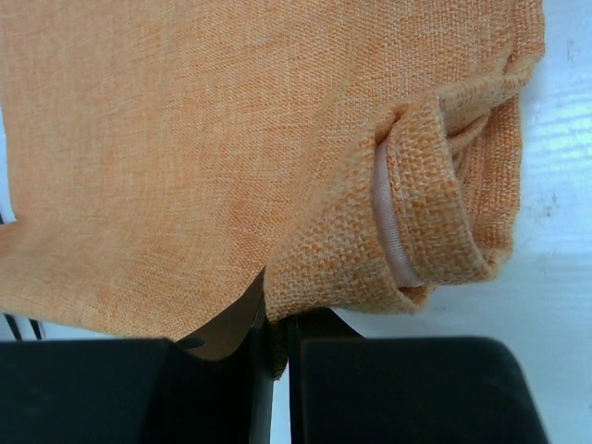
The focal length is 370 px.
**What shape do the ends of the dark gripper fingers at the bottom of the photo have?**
They look blocky, with mostly straight edges and slightly rounded corners.

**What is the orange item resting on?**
It is resting on a pale, slightly shiny surface.

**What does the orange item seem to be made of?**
It seems to be made of woven fabric.

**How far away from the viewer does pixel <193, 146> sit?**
~23.9 cm

